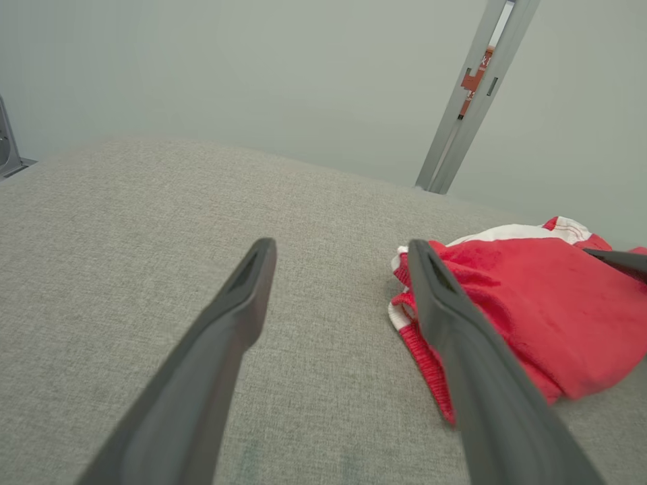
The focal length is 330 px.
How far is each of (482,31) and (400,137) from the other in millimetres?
240

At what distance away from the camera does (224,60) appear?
64.6cm

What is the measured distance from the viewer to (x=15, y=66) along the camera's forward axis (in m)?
0.681

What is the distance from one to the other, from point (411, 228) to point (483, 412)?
0.966ft

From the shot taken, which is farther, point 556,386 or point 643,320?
point 643,320

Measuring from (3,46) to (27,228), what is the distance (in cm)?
72.8

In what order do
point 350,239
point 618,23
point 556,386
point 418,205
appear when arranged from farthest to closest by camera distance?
point 618,23 > point 418,205 > point 350,239 > point 556,386

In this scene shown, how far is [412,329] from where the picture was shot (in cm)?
22.7

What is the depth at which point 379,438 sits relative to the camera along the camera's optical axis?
18.1 cm

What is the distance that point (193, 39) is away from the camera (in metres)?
0.626

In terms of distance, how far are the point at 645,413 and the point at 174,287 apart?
344mm

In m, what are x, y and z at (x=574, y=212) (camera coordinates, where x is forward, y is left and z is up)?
(0.759, -0.600, 0.072)

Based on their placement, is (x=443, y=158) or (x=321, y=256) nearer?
(x=321, y=256)

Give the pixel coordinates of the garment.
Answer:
(546, 303)

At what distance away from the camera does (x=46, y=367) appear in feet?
0.576

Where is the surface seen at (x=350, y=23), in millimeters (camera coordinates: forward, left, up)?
(588, -49, 406)

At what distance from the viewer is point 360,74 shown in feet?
2.094

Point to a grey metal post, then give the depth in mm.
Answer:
[474, 93], 636 mm

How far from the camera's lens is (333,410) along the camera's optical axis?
7.37 inches
